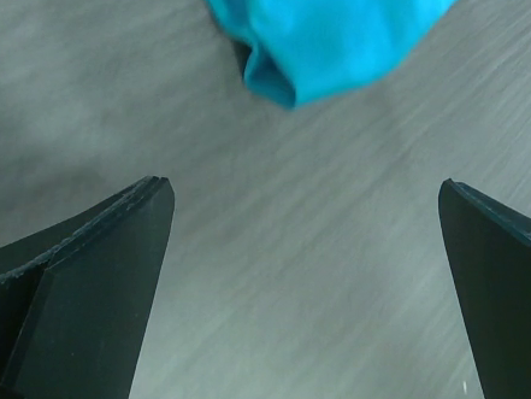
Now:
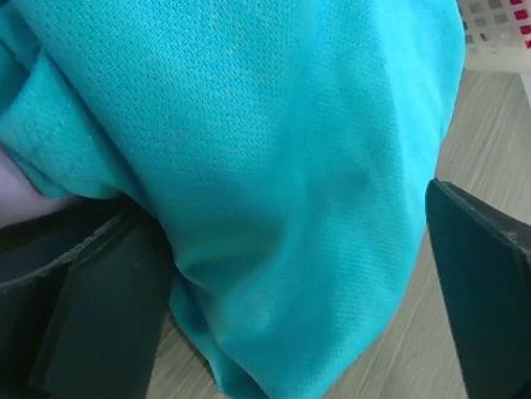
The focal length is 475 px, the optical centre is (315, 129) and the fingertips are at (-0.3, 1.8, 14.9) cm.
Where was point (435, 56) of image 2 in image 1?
out of view
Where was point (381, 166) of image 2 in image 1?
out of view
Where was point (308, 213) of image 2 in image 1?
out of view
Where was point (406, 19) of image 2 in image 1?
out of view
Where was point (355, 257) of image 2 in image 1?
[368, 6]
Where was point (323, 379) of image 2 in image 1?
[329, 79]
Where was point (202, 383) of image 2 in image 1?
[232, 81]
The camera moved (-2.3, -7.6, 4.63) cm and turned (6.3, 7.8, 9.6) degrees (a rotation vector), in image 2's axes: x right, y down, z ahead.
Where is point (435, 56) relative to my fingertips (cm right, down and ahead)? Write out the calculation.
Same point in image 1: out of view, so can't triangulate
Estimated depth ~ 23.6 cm
Right of the camera = (x - centre x) * depth / focal length = (435 - 315) * 23.6 / 475 = 6.0 cm
Down from the camera = (y - centre y) * depth / focal length = (56 - 129) * 23.6 / 475 = -3.6 cm
Offset = (right, down, depth) - fingertips = (6.0, -3.6, 23.6) - (-0.3, 1.8, 14.9) = (6.3, -5.4, 8.7) cm
Between the fingers? no
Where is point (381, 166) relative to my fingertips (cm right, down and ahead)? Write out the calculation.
Same point in image 1: out of view, so can't triangulate
Estimated depth ~ 16.3 cm
Right of the camera = (x - centre x) * depth / focal length = (381 - 315) * 16.3 / 475 = 2.3 cm
Down from the camera = (y - centre y) * depth / focal length = (166 - 129) * 16.3 / 475 = 1.3 cm
Offset = (right, down, depth) - fingertips = (2.3, 1.3, 16.3) - (-0.3, 1.8, 14.9) = (2.6, -0.5, 1.4) cm
Between the fingers? maybe
